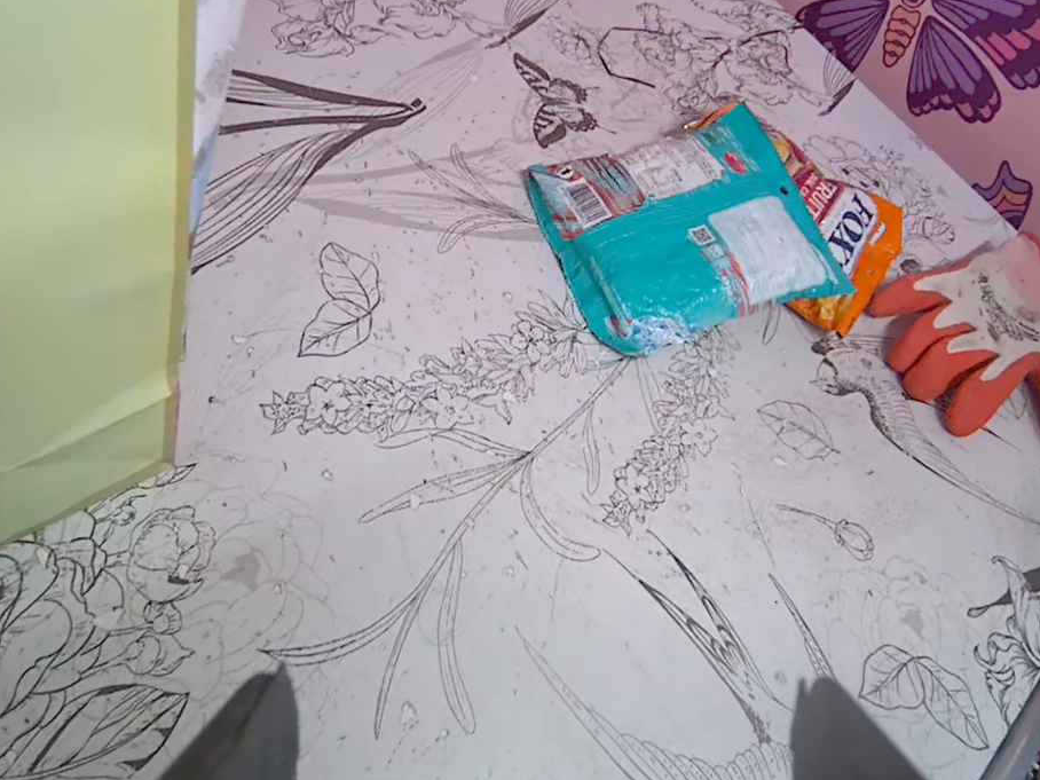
1. Estimate how far from the lens the orange-and-grey glove is.
A) 2.2 inches
B) 4.6 inches
C) 19.8 inches
D) 9.5 inches
C)
2. Hey, how wide's the green packet?
A) 2.6 inches
B) 4.5 inches
B)
3. Give the depth of the green packet relative to the camera.
A) 9.2 inches
B) 32.3 inches
C) 17.3 inches
D) 4.9 inches
C)
4. How far is it from the orange-and-grey glove @ (985, 343) over to the green packet @ (679, 228)?
A) 23.9 inches
B) 9.1 inches
C) 14.7 inches
B)
